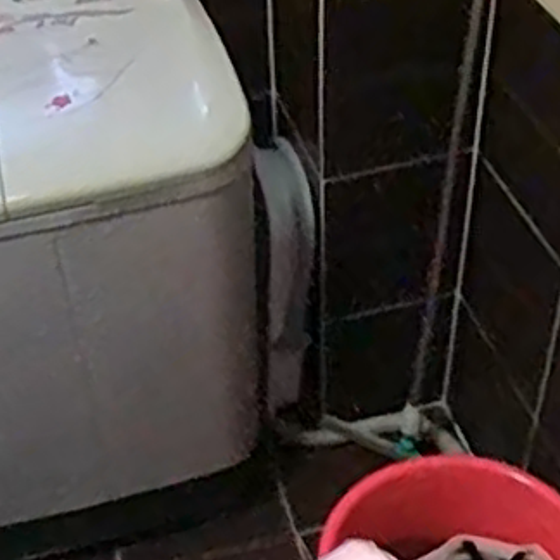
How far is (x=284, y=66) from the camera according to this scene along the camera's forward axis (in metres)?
1.58

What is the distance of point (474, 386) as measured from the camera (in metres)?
1.68

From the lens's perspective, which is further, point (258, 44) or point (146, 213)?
point (258, 44)

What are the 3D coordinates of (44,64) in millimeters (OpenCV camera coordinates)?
(-321, -292, 1324)

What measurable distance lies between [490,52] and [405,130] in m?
0.17

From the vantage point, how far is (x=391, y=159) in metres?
1.49

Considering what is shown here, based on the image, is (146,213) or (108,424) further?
(108,424)

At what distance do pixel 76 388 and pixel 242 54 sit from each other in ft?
1.93

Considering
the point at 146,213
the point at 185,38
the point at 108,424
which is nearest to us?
the point at 146,213

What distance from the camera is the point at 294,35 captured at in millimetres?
1550

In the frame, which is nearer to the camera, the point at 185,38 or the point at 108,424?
the point at 185,38

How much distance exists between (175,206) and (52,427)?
46.6 cm

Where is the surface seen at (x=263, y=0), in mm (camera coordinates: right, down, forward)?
(-26, -432, 1526)

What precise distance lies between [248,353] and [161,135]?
0.41 metres

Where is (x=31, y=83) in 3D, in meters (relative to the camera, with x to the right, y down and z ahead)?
(-0.336, -0.266, 1.320)

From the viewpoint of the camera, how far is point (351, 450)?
1788mm

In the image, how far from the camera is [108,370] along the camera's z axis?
1.44m

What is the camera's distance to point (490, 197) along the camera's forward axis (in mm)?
1518

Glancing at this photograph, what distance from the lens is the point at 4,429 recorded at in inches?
58.08

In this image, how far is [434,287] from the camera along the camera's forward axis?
1.58 m

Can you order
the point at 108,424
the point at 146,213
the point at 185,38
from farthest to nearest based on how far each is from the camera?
the point at 108,424 → the point at 185,38 → the point at 146,213

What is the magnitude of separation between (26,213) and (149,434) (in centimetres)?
52.7

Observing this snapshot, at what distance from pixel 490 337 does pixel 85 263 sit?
71.4cm
